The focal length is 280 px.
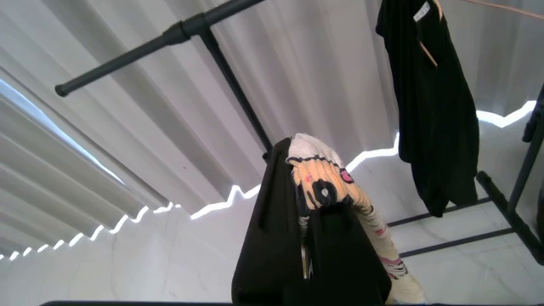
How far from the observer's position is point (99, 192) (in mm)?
1622

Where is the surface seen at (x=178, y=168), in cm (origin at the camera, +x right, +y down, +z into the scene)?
(-48.3, 6.6, 144.1)

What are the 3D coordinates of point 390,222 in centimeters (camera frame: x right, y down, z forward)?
(52.6, 29.0, 120.5)

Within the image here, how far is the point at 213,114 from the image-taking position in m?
1.214

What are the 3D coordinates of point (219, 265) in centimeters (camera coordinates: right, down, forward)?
(-25.5, 55.1, 138.5)

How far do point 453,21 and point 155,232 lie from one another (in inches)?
70.85

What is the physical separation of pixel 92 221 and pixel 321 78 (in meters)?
1.719

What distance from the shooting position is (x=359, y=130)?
1345mm

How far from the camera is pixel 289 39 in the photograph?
1.002 m

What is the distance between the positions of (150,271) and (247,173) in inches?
30.12

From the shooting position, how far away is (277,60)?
1065 millimetres

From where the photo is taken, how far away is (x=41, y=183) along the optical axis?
1.499 meters

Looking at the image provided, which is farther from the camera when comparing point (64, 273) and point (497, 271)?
point (64, 273)

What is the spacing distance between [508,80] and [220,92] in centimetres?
122.1

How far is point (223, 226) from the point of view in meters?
1.527

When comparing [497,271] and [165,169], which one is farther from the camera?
[165,169]

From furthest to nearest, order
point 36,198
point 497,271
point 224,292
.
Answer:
1. point 36,198
2. point 224,292
3. point 497,271

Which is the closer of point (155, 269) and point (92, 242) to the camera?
point (155, 269)

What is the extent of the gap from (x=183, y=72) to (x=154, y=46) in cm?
63.5

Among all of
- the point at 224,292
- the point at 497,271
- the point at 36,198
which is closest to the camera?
the point at 497,271

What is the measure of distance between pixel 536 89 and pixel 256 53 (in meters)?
1.238

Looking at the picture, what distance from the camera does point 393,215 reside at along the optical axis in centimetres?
122.3

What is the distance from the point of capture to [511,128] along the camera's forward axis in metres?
1.246
